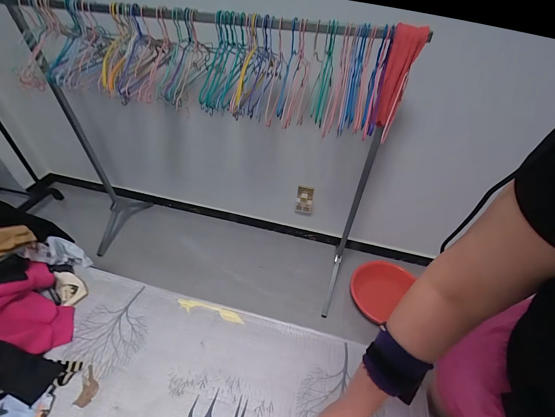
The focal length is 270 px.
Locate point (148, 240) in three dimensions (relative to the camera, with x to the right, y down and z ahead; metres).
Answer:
(-0.763, 0.189, 1.621)

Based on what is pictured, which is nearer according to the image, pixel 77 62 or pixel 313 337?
pixel 313 337

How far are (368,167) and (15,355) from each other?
112.7 centimetres

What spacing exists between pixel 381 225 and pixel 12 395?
4.339 ft

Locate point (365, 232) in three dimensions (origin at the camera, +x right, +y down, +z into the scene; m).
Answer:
(0.428, 0.116, 1.338)

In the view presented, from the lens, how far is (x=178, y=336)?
0.735 metres

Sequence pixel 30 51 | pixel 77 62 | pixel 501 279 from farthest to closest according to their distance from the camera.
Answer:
1. pixel 30 51
2. pixel 77 62
3. pixel 501 279

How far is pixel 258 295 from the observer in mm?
1544

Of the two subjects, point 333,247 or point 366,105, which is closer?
point 366,105

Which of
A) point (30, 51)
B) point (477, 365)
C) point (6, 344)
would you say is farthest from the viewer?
point (30, 51)

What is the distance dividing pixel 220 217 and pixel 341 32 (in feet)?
4.264

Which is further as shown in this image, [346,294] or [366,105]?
[346,294]

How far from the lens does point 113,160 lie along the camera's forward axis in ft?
5.273

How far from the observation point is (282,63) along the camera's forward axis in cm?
99.5

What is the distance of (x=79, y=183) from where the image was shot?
2.059m

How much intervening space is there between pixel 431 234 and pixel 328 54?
3.303 ft

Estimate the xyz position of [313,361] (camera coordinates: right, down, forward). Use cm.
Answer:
(9.3, 39.1, 70.0)

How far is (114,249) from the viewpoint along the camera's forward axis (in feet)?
5.164

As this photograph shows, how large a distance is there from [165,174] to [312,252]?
1.003 metres

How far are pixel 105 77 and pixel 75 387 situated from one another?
0.898m

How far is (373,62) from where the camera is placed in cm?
75.6

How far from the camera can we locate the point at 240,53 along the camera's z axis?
3.300ft

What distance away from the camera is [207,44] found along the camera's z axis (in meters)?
1.031
